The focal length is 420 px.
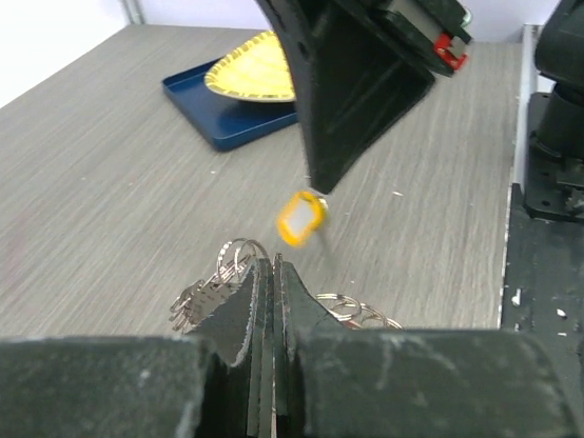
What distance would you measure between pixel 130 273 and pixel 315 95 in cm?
24.9

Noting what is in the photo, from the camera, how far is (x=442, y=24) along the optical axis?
168 millimetres

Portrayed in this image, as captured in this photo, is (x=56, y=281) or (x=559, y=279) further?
(x=56, y=281)

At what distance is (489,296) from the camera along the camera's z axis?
12.02 inches

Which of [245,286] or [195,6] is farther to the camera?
[195,6]

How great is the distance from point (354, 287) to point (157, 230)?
193 mm

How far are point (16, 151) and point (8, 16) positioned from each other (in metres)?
0.265

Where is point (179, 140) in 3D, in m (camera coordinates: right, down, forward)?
(-0.135, -0.094, 0.492)

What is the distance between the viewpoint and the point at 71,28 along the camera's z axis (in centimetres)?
72.1

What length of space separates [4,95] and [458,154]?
2.190 ft

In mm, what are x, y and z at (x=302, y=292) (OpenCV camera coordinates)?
(3, 19, 110)

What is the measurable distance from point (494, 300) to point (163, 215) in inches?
11.72

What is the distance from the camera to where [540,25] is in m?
0.605

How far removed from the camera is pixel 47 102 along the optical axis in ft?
1.972

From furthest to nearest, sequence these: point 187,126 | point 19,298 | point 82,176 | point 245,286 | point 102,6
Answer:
point 102,6 > point 187,126 > point 82,176 > point 19,298 > point 245,286

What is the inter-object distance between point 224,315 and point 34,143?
0.547m

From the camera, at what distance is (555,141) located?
379 mm

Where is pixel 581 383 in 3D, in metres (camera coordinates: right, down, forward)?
(0.178, 0.101, 0.255)

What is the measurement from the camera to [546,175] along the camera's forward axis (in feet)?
1.239

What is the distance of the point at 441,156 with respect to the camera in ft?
1.388

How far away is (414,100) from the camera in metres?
0.196

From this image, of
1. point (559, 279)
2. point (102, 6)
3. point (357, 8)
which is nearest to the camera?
point (357, 8)

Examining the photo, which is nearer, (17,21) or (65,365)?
(65,365)
